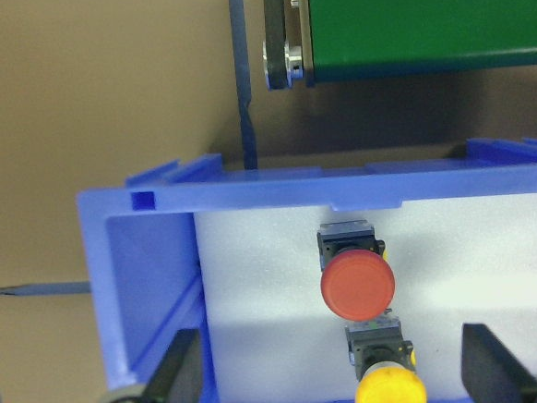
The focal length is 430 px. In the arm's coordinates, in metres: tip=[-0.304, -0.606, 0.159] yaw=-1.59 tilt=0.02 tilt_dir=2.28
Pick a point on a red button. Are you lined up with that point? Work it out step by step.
Red button: at (357, 278)
Spot straight below the gripper: (321, 270)
Gap right in the picture ≈ 0.019 m
Gap up in the picture ≈ -0.003 m
Picture right, in the arm's axes = (cos(yaw), sin(yaw)) = (cos(-1.59), sin(-1.59)) = (-0.019, -1.000)
Picture up, in the arm's axes = (-sin(yaw), cos(yaw)) = (1.000, -0.019)
Move = gap right * picture right + gap up * picture up = 0.019 * (-0.019, -1.000) + (-0.003) * (1.000, -0.019) = (-0.003, -0.019) m
Goal = tip + move = (-0.304, -0.606) + (-0.003, -0.019) = (-0.307, -0.625) m
Length of the move = sqrt((-0.003)^2 + (-0.019)^2) = 0.019 m
Lined up (within 0.02 m)? 0.019 < 0.02, so yes
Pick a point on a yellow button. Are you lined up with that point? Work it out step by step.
Yellow button: at (388, 384)
Spot straight below the gripper: (321, 270)
Gap right in the picture ≈ 0.034 m
Gap up in the picture ≈ -0.060 m
Picture right, in the arm's axes = (cos(yaw), sin(yaw)) = (cos(-1.59), sin(-1.59)) = (-0.019, -1.000)
Picture up, in the arm's axes = (-sin(yaw), cos(yaw)) = (1.000, -0.019)
Move = gap right * picture right + gap up * picture up = 0.034 * (-0.019, -1.000) + (-0.060) * (1.000, -0.019) = (-0.061, -0.033) m
Goal = tip + move = (-0.304, -0.606) + (-0.061, -0.033) = (-0.365, -0.639) m
Length of the move = sqrt((-0.061)^2 + (-0.033)^2) = 0.069 m
Lined up (within 0.02 m)? 0.069 >= 0.02, so no
